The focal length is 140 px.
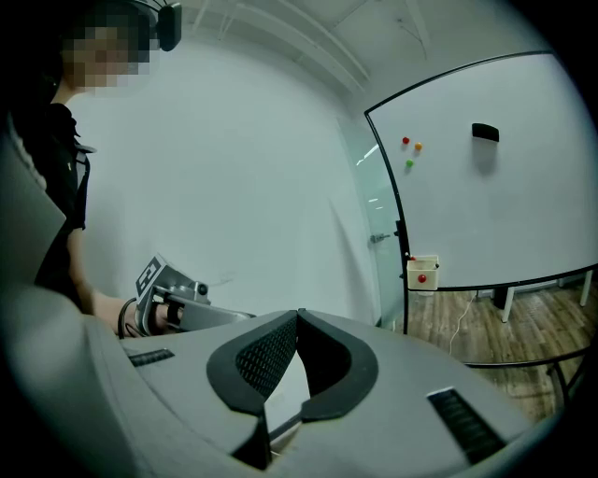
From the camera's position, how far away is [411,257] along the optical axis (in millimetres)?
478

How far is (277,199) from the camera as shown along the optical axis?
2.230 ft

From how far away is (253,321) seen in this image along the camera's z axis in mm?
83

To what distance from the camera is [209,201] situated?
47.8cm

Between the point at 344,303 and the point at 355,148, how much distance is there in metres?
1.53

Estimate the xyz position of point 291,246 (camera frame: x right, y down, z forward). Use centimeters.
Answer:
(-4.0, 3.8, 69.6)

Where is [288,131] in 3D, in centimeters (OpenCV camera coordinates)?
(-7.1, -69.9, 78.8)

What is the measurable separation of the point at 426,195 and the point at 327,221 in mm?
568

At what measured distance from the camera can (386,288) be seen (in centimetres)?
127.2

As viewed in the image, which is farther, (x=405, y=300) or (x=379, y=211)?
(x=379, y=211)

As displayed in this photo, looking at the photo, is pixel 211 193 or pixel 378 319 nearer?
pixel 211 193

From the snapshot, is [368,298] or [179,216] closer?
[179,216]

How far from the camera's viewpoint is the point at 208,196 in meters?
0.48

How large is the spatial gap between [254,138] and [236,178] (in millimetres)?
276

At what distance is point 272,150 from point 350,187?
779mm

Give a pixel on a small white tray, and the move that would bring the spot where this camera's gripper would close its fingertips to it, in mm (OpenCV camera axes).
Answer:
[423,274], offset (459, 76, 300)

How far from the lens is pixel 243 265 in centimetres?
53.5

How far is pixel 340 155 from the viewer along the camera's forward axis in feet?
3.80
